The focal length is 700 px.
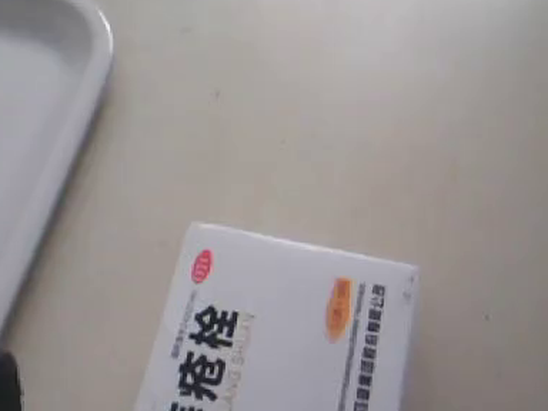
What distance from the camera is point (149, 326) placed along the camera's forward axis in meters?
0.194

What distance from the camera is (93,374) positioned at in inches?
7.39

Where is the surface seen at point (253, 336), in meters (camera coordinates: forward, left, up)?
(0.162, 0.005, -0.030)

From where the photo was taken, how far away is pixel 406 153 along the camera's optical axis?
0.222m

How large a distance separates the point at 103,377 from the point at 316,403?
63 mm

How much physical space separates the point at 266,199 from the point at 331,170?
0.075 ft

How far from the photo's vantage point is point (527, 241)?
0.207m

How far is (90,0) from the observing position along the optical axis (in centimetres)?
24.8

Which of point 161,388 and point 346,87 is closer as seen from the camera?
point 161,388

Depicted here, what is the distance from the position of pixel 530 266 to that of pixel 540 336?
2.1 centimetres

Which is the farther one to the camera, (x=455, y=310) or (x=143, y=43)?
(x=143, y=43)

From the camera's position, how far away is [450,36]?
245mm

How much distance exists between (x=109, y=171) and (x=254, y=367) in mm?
88

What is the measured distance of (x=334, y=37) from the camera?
9.58 inches

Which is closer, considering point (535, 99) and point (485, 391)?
point (485, 391)

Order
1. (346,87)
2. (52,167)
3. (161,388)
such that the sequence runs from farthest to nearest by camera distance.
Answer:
(346,87) → (52,167) → (161,388)

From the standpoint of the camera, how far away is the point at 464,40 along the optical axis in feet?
0.799

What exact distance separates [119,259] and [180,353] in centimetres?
5.1

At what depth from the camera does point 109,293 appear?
199mm

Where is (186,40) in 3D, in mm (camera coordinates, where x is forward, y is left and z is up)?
(242, 30, 56)

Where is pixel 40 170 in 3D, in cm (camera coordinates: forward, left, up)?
(21.3, 7.0, 1.0)

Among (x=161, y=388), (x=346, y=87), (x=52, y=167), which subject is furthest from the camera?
(x=346, y=87)

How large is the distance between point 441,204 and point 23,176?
12.6 cm
